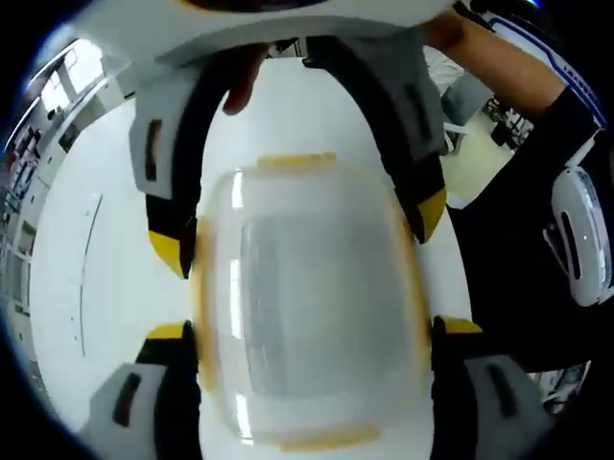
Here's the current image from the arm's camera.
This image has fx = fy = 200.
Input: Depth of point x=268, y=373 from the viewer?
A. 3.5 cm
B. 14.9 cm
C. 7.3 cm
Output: B.
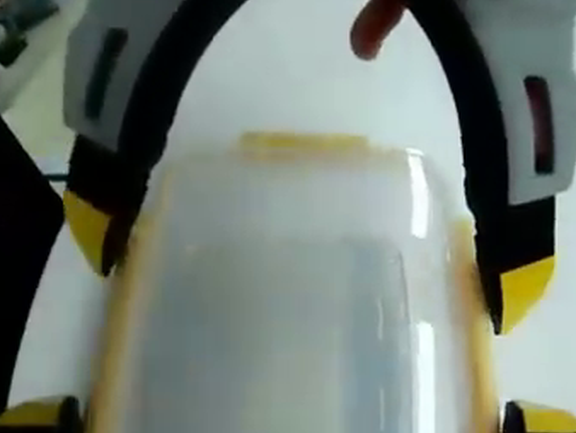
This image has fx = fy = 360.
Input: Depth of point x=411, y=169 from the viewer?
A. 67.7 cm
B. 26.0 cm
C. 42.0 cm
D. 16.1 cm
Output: B.
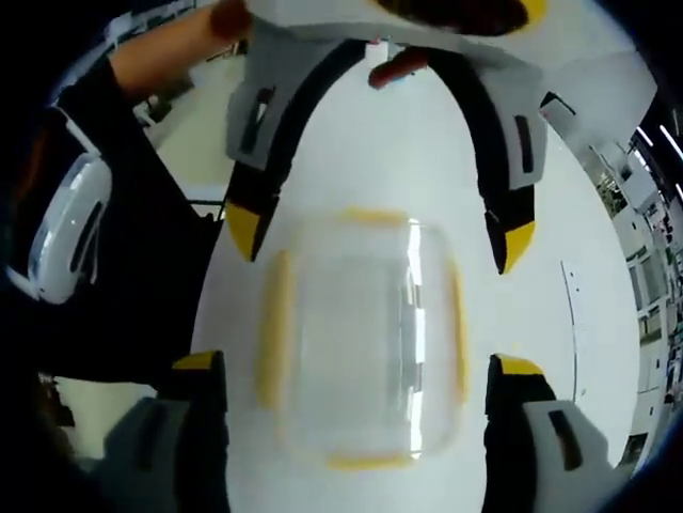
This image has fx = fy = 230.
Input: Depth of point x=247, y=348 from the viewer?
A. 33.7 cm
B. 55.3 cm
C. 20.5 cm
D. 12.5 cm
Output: C.
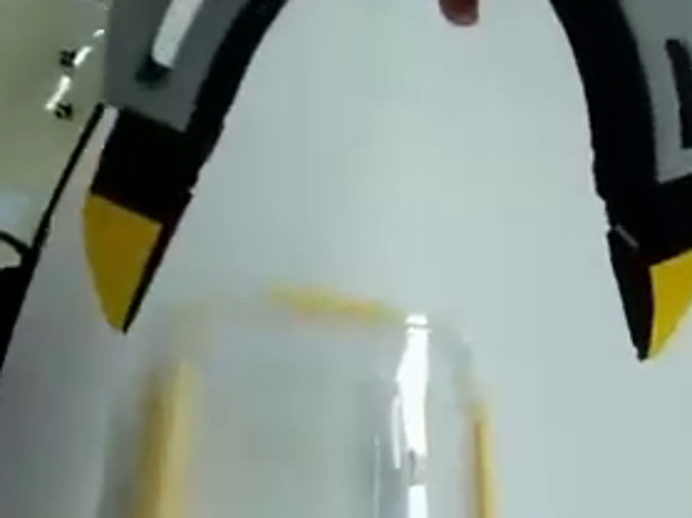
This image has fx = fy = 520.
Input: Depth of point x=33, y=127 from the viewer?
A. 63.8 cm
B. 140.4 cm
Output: B.
